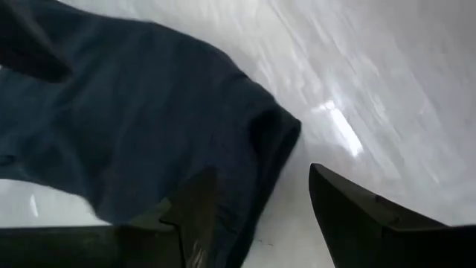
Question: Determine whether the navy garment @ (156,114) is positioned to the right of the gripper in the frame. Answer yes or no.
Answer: No.

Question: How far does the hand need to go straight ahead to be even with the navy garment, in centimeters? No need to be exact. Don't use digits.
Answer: Nine centimetres.

